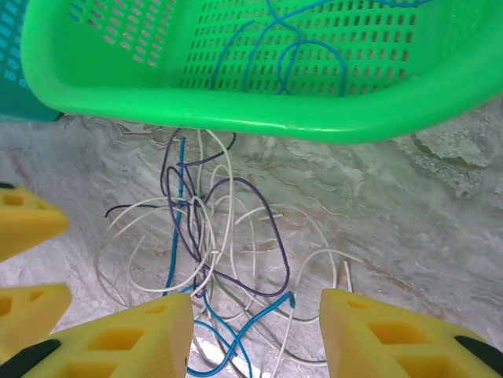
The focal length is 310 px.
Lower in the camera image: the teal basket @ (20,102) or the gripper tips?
The gripper tips are lower in the camera image.

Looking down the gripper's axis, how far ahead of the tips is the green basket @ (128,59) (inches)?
That'd be 7.2 in.

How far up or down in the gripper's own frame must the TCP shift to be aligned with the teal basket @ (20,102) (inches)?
In the gripper's own frame, the vertical correction needed to align with the teal basket @ (20,102) is 1.0 in up.

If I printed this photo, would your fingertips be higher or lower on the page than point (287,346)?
In the photo, the fingertips appear higher than point (287,346).

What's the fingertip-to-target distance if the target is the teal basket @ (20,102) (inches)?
Estimated at 11.8 in.

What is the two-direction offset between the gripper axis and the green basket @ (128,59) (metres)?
It's 0.095 m to the left and 0.062 m up.

